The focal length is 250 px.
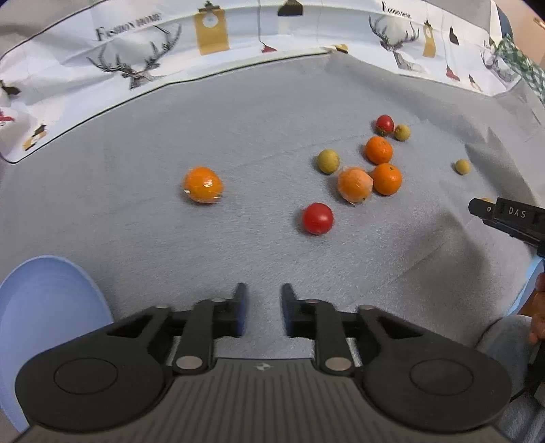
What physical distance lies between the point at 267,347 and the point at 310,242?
10.7 centimetres

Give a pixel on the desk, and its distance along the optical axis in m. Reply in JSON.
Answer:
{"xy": [170, 258], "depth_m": 0.226}

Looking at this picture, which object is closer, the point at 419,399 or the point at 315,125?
the point at 419,399

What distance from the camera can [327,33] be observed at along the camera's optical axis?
0.45 metres

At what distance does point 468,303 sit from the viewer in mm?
214

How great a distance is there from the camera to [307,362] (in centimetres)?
6.1

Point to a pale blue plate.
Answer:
(44, 306)

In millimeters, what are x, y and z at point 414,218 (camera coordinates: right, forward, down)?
(177, 266, -11)

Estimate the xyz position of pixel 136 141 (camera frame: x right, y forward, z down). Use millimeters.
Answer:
(-175, 298, -117)

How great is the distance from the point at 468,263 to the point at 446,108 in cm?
29.1

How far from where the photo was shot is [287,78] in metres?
0.38

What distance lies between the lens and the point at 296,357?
19.0 centimetres

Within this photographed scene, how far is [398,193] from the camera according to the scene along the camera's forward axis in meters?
0.28

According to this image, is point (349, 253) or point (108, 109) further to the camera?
point (108, 109)

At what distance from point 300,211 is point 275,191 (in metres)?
0.04

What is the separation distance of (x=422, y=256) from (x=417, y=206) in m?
0.07

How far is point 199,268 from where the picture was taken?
0.22 meters

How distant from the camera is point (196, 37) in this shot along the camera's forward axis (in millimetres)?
384

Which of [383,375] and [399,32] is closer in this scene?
[383,375]
